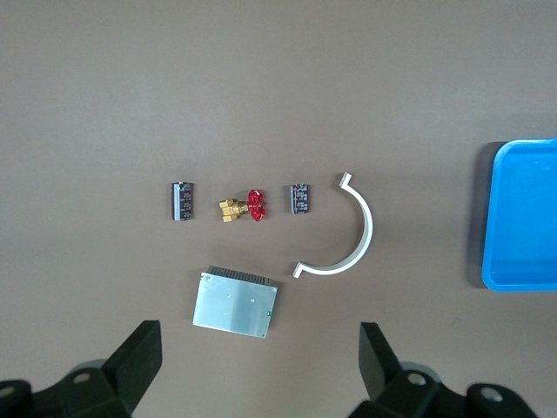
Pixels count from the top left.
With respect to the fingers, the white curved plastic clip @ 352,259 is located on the right.
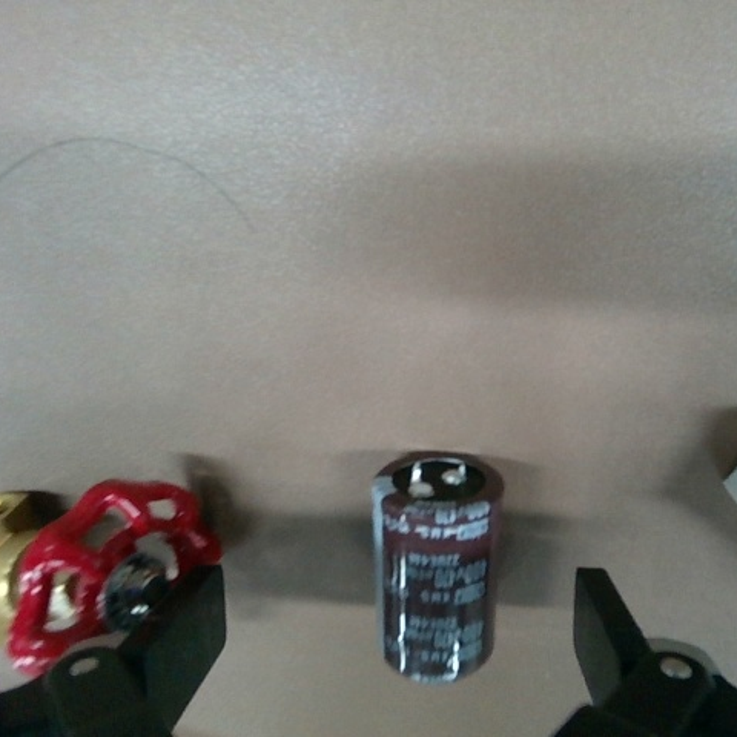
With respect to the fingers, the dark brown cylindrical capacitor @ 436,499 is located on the right.
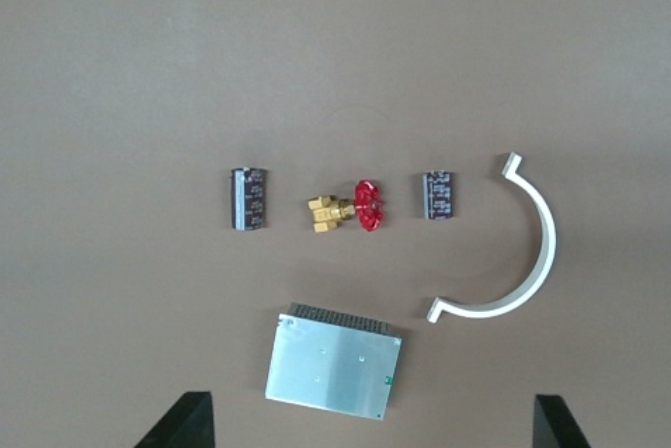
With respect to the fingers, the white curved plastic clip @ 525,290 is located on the right.
